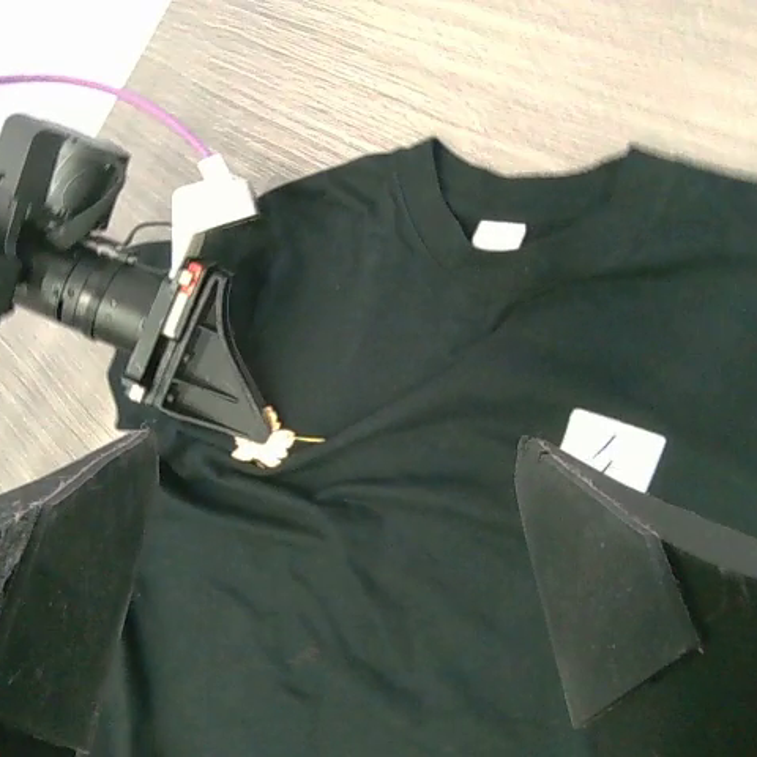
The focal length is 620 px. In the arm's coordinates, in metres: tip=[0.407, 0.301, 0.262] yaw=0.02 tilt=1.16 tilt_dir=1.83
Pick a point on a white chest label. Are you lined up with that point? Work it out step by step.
White chest label: at (617, 448)
Going straight down, the gripper lands at: (536, 494)
Offset right in the picture ≈ 0.044 m
Offset up in the picture ≈ 0.024 m
Picture right, in the arm's axes = (cos(yaw), sin(yaw)) = (cos(0.02), sin(0.02)) = (1.000, 0.020)
Picture up, in the arm's axes = (-sin(yaw), cos(yaw)) = (-0.020, 1.000)
Move = offset right * picture right + offset up * picture up = 0.044 * (1.000, 0.020) + 0.024 * (-0.020, 1.000) = (0.044, 0.025) m
Target = tip + move = (0.407, 0.301) + (0.044, 0.025) = (0.451, 0.326) m
Distance to move = sqrt(0.044^2 + 0.025^2) = 0.051 m
Lined up (within 0.02 m)? 0.051 >= 0.02, so no
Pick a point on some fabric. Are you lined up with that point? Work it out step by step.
Fabric: at (467, 347)
Going straight down, the gripper lands at: (536, 494)
Offset right in the picture ≈ -0.036 m
Offset up in the picture ≈ 0.091 m
Picture right, in the arm's axes = (cos(yaw), sin(yaw)) = (cos(0.02), sin(0.02)) = (1.000, 0.020)
Picture up, in the arm's axes = (-sin(yaw), cos(yaw)) = (-0.020, 1.000)
Move = offset right * picture right + offset up * picture up = -0.036 * (1.000, 0.020) + 0.091 * (-0.020, 1.000) = (-0.038, 0.090) m
Target = tip + move = (0.407, 0.301) + (-0.038, 0.090) = (0.369, 0.391) m
Distance to move = sqrt((-0.038)^2 + 0.090^2) = 0.098 m
Lined up (within 0.02 m)? 0.098 >= 0.02, so no
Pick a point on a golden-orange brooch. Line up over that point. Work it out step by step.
Golden-orange brooch: at (259, 448)
Going straight down, the gripper lands at: (536, 494)
Offset right in the picture ≈ -0.187 m
Offset up in the picture ≈ 0.035 m
Picture right, in the arm's axes = (cos(yaw), sin(yaw)) = (cos(0.02), sin(0.02)) = (1.000, 0.020)
Picture up, in the arm's axes = (-sin(yaw), cos(yaw)) = (-0.020, 1.000)
Move = offset right * picture right + offset up * picture up = -0.187 * (1.000, 0.020) + 0.035 * (-0.020, 1.000) = (-0.188, 0.031) m
Target = tip + move = (0.407, 0.301) + (-0.188, 0.031) = (0.219, 0.332) m
Distance to move = sqrt((-0.188)^2 + 0.031^2) = 0.191 m
Lined up to begin with (within 0.02 m)? 0.191 >= 0.02, so no
